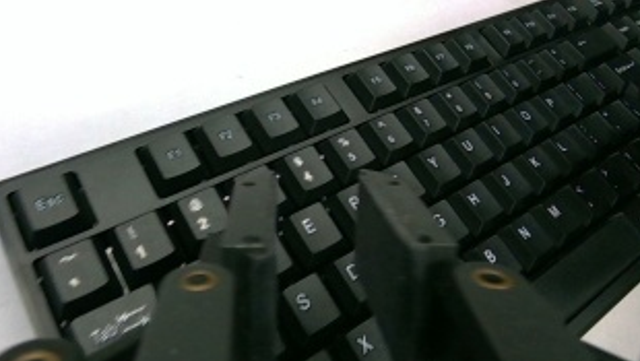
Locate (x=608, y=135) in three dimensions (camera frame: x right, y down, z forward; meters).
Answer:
(0.125, -0.020, 0.206)

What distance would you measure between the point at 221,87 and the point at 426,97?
3.32 inches

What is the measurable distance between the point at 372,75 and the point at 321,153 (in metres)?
0.043

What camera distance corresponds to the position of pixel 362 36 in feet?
0.745

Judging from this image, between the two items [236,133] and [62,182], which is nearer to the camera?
[62,182]

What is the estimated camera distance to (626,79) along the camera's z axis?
233mm

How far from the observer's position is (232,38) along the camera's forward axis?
201 millimetres

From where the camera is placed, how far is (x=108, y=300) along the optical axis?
0.384ft

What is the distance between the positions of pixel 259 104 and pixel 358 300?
7.4 centimetres

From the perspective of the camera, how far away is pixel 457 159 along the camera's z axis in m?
0.177

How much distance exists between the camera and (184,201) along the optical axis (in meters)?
0.131

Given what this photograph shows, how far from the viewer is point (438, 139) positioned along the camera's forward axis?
18.0 centimetres

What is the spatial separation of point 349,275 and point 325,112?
60 mm

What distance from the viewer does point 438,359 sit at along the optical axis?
0.079 m

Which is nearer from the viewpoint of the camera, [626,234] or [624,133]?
[626,234]

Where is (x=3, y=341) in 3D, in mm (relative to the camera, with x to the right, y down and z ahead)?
(-89, 45, 118)

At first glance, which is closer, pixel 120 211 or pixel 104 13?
pixel 120 211

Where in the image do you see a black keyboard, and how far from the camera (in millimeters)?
(463, 106), 187 millimeters
